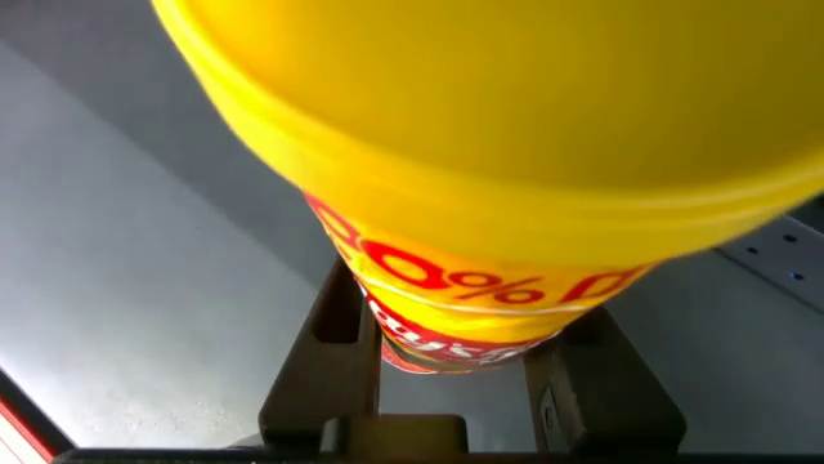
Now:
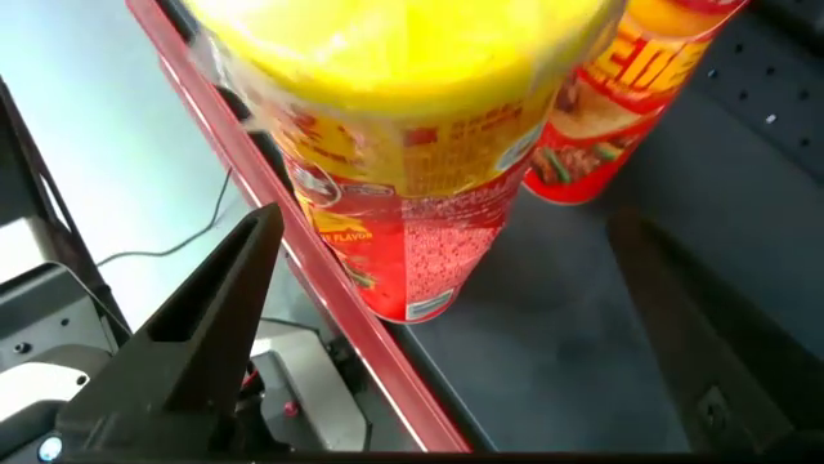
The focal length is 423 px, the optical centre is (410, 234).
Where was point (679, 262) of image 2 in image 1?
on the gripper
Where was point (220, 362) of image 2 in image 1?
on the gripper
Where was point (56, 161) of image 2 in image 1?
out of view
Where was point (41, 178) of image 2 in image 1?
out of view
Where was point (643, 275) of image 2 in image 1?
on the gripper
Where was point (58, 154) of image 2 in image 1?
out of view
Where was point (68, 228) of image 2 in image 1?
out of view
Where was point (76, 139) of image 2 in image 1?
out of view
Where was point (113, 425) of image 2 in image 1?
on the gripper
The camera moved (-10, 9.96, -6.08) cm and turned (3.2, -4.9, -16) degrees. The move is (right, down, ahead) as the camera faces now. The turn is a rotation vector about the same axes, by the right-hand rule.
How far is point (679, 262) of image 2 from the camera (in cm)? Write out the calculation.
Same point in image 1: it moves with the camera, so can't triangulate
Depth by eye ≈ 9.3 cm
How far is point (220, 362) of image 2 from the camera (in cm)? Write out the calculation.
Same point in image 1: it moves with the camera, so can't triangulate
Depth by eye ≈ 8.4 cm
